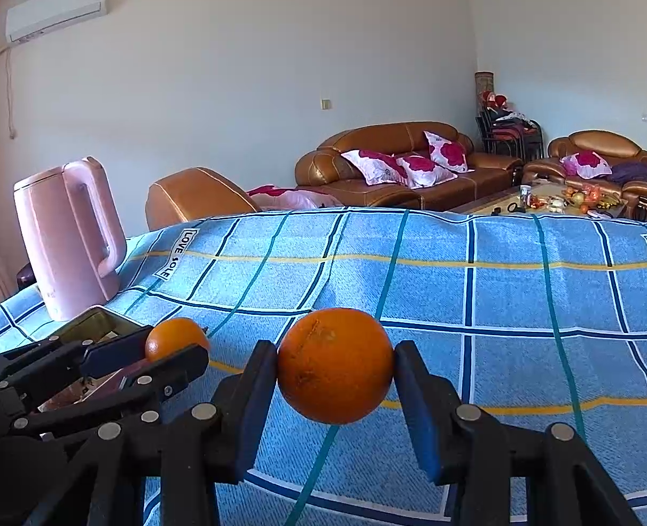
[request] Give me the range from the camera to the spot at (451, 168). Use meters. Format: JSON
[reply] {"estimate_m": 2.63}
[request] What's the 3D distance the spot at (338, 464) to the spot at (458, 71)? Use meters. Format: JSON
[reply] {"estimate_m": 4.35}
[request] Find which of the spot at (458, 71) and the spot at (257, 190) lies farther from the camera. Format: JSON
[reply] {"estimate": "spot at (458, 71)"}
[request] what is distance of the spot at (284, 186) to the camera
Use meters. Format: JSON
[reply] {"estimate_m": 2.60}
